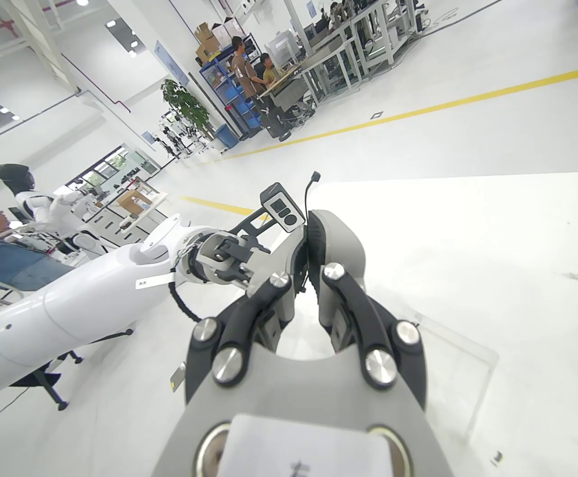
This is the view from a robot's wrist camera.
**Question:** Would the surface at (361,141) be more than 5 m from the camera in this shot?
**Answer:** No.

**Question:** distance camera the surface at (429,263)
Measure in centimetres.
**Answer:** Approximately 32.4 cm.

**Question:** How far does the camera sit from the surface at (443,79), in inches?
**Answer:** Looks like 84.0 in.

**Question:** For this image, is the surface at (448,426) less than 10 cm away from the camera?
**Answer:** No.

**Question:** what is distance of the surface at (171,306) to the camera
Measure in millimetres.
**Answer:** Depth: 2077 mm.

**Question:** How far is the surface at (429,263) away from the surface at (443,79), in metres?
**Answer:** Just about 2.713 m.

